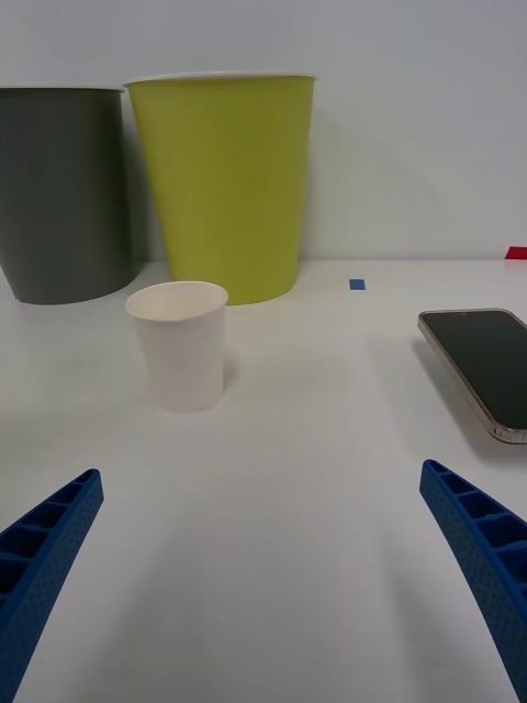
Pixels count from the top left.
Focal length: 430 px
| the dark phone z-depth | 29.5 centimeters |
| the small white paper cup or the gray bin at (60, 192) farther away | The gray bin |
| length estimate for the small white paper cup | 10.0 centimeters |
| the small white paper cup span across | 6.0 centimeters |
